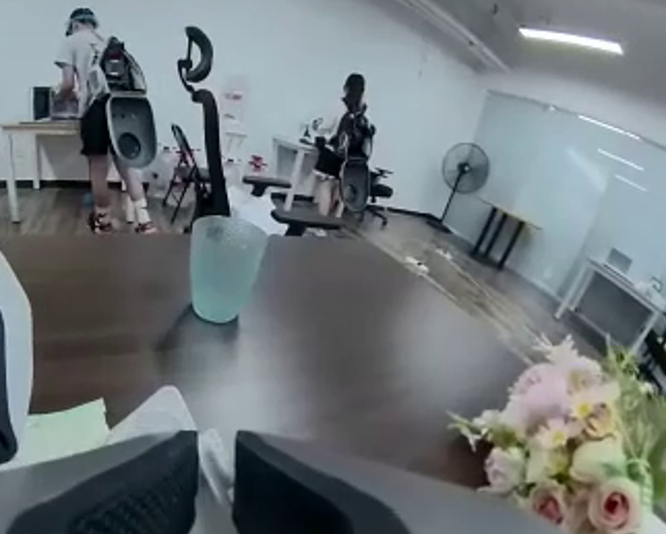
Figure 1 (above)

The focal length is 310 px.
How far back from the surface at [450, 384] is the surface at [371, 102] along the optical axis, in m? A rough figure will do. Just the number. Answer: 3.7
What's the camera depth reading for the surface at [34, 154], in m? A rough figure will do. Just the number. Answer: 1.9
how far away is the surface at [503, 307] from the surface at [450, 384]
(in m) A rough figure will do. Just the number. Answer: 3.2
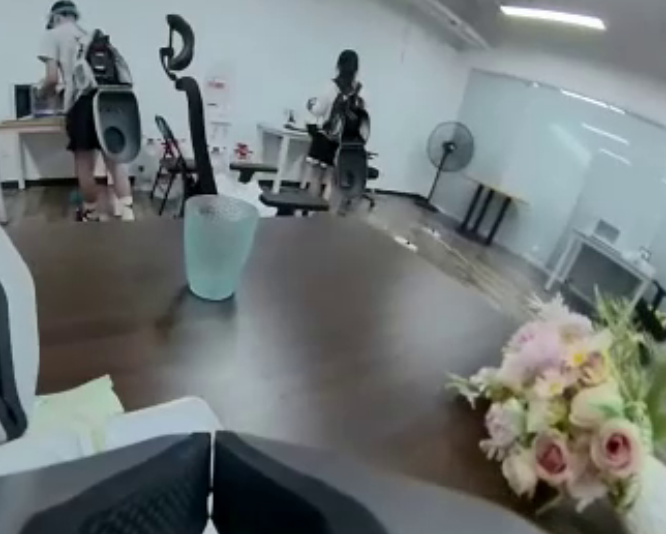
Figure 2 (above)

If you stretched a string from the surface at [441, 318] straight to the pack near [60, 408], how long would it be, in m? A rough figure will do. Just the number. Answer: 0.4
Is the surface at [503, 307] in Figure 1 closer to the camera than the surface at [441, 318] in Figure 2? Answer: No.
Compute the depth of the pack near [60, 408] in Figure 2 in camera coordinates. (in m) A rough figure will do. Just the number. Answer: 0.1
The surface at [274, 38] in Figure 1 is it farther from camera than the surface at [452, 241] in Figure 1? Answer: No.
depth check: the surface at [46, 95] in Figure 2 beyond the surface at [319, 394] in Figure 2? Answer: Yes.
